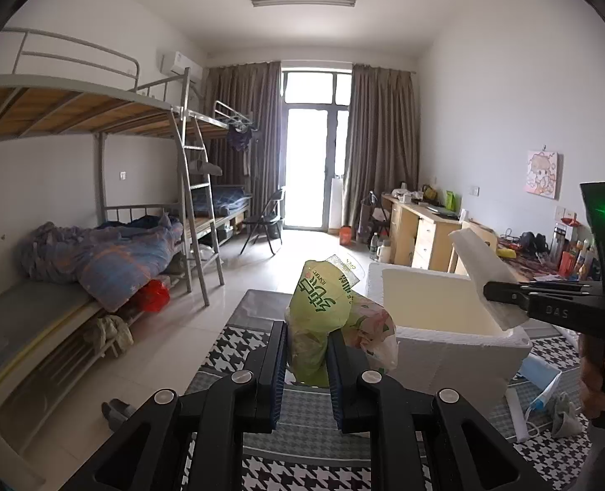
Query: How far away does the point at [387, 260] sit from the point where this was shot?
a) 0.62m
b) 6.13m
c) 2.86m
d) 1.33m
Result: c) 2.86m
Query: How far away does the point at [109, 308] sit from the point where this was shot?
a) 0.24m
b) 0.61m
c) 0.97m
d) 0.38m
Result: c) 0.97m
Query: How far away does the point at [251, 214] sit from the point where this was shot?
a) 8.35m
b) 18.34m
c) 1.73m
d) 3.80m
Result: d) 3.80m
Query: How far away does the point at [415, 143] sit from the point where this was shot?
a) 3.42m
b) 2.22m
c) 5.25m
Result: a) 3.42m
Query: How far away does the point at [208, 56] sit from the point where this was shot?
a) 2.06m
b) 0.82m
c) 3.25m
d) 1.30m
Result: c) 3.25m
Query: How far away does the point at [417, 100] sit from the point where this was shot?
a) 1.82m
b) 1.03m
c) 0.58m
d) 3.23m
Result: d) 3.23m
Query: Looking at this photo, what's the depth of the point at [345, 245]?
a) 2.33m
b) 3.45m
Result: b) 3.45m
